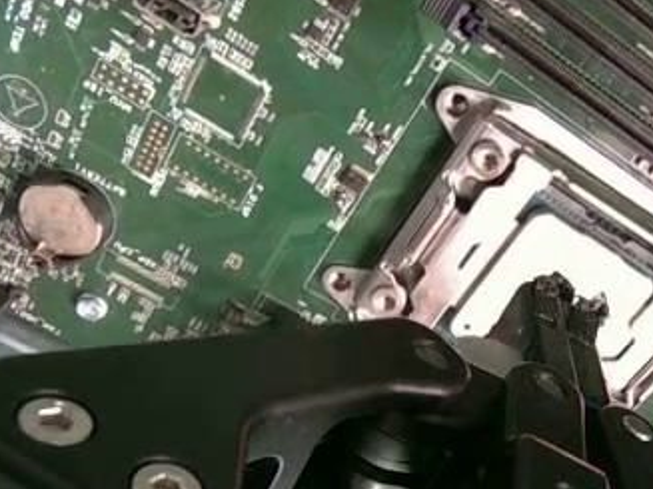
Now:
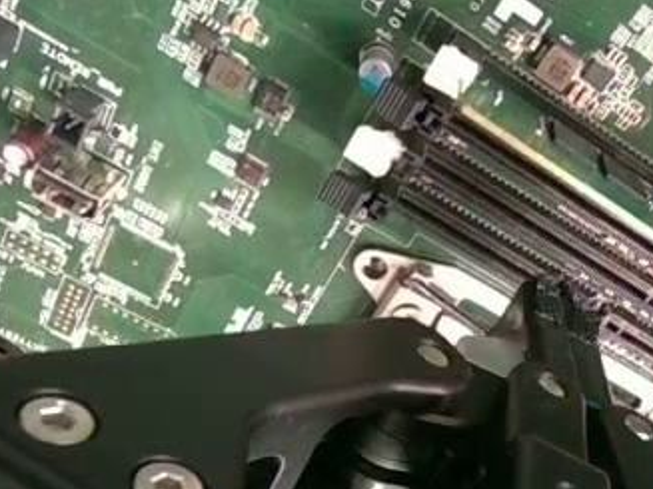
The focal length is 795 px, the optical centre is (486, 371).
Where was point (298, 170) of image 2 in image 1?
[390, 1]
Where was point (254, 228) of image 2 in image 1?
[342, 62]
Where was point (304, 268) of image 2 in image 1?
[387, 106]
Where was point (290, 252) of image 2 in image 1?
[375, 88]
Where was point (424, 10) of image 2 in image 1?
out of view
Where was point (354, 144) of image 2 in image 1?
out of view
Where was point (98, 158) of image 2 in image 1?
out of view
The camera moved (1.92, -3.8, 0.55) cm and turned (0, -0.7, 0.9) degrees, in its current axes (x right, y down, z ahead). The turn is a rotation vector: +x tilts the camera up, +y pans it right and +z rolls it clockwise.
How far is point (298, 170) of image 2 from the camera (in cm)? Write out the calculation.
Same point in image 1: (390, 1)
Lens distortion: small
Corrected for the turn = (390, 1) rotated by (0, 0.7, -0.9) degrees = (394, 3)
Disparity in y = 3 − 170 = -167 px
Pixels from centre = 3 − 371 = -368 px
Depth = (focal length × move down − pixels from centre × move ahead) / disparity = (795 × (-3.8) − (-368) × 0.55) / (-167) = (-3021 − (-202.4)) / (-167) = -2818.6 / (-167) = 16.9 cm
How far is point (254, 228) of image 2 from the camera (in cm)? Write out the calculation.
Same point in image 1: (342, 62)
Lens distortion: small
Corrected for the turn = (342, 62) rotated by (0, 0.7, -0.9) degrees = (347, 65)
Disparity in y = 65 − 228 = -163 px
Pixels from centre = 65 − 371 = -306 px
Depth = (focal length × move down − pixels from centre × move ahead) / disparity = (795 × (-3.8) − (-306) × 0.55) / (-163) = (-3021 − (-168.3)) / (-163) = -2852.7 / (-163) = 17.5 cm
